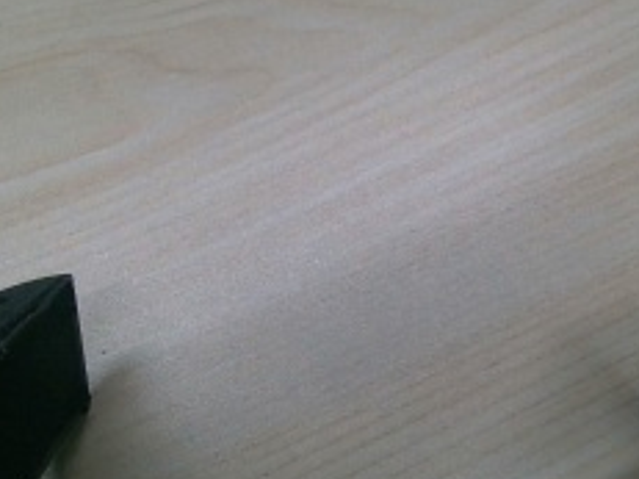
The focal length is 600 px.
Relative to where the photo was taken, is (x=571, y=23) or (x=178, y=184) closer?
(x=178, y=184)

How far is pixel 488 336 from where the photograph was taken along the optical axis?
0.103 m

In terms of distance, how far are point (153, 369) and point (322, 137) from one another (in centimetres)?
5.6

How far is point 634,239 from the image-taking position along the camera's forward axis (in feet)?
0.367

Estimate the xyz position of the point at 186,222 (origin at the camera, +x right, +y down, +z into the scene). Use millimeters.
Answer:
(-25, -3, 113)

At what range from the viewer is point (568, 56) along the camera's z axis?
134 millimetres

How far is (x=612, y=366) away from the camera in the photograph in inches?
3.95

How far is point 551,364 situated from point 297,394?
43 millimetres

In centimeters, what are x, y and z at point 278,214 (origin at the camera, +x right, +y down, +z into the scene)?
(-0.8, -0.5, 11.4)

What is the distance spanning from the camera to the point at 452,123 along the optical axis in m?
0.125

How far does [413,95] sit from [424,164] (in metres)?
0.018

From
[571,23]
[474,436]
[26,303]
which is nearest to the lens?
[26,303]

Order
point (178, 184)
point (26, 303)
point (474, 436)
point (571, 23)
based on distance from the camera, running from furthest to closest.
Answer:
point (571, 23) → point (178, 184) → point (474, 436) → point (26, 303)

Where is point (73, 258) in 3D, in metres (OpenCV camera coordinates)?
(-0.045, 0.004, 0.109)

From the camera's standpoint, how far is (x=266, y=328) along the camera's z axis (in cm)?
10.3

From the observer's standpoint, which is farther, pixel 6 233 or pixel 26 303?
pixel 6 233

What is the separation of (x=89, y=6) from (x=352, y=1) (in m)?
0.061

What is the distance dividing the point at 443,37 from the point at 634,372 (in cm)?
8.1

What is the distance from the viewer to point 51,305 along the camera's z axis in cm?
7.5

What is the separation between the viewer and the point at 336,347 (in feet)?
0.333

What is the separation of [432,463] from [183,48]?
100mm

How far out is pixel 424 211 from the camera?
4.51 inches
